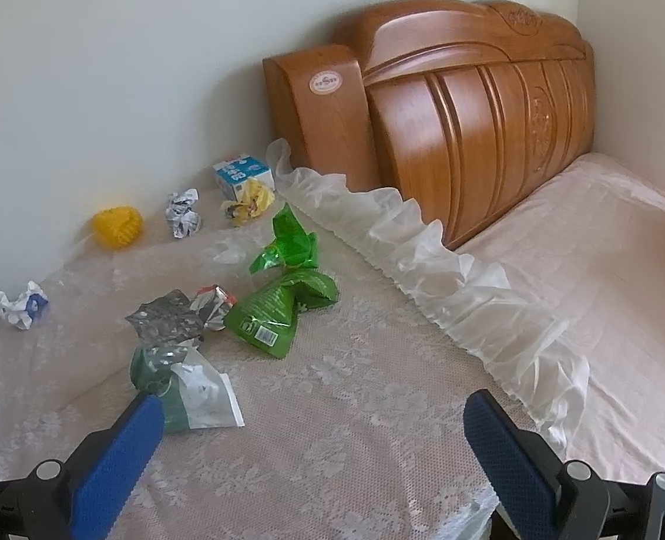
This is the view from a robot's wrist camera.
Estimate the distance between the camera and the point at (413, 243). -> Approx. 383 mm.
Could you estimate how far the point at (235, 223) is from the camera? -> Approx. 483 mm.
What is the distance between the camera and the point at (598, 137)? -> Approx. 1241 mm.
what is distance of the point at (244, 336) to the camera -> Approx. 318 mm.
